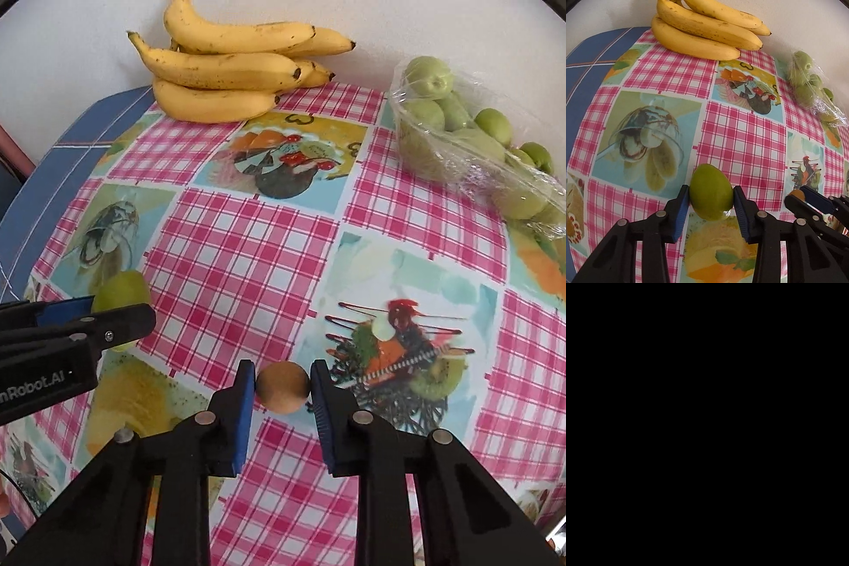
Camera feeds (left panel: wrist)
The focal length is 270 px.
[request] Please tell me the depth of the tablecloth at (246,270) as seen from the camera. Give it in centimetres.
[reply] 16.0
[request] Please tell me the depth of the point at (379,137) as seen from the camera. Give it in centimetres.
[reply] 19.4
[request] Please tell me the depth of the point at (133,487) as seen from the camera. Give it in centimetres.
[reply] 4.6
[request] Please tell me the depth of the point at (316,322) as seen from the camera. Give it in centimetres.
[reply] 14.4
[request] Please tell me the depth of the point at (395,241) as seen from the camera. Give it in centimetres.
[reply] 15.3
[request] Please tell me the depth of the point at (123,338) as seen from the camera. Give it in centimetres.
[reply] 11.2
